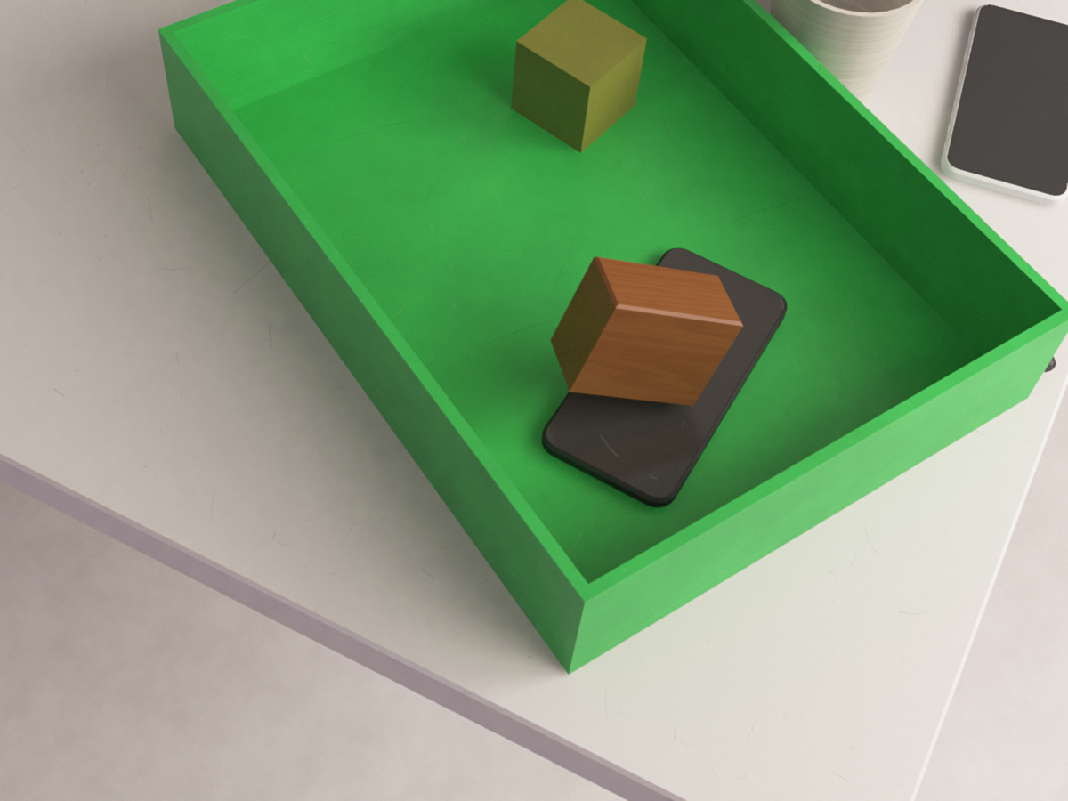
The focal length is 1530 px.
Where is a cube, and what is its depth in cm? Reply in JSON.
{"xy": [577, 73], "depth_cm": 84.9}
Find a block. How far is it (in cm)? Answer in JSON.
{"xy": [644, 332], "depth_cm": 72.6}
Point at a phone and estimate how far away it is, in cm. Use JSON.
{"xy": [1012, 108], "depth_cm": 92.7}
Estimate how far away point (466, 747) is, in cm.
139.3
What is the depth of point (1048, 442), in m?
1.631
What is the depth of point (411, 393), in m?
0.721
